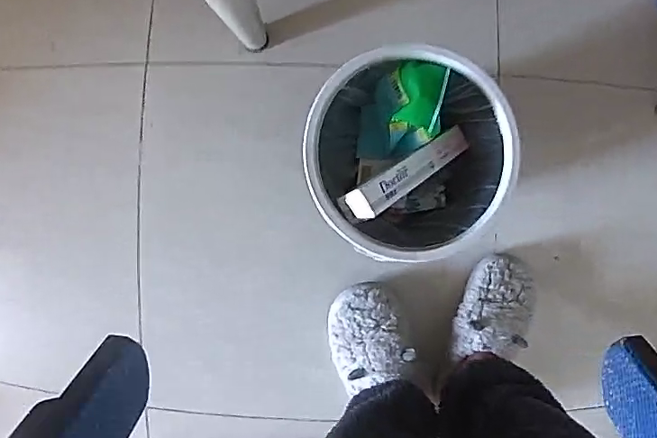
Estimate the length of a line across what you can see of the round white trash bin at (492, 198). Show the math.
Actual span ≈ 24.5 cm
Edge pixels: (302, 154), (518, 154)
Span in pixels = 518 − 302 = 216 px
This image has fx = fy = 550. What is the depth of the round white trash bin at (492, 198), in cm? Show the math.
Distance from the camera = focal length × actual span ÷ span in pixels = 550 × 24.5 ÷ 216 = 62.4 cm
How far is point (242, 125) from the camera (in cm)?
86.1
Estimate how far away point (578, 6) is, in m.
0.90
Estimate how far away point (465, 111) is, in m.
0.68
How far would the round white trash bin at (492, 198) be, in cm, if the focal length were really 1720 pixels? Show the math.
Distance from the camera = focal length × actual span ÷ span in pixels = 1720 × 24.5 ÷ 216 = 195.1 cm
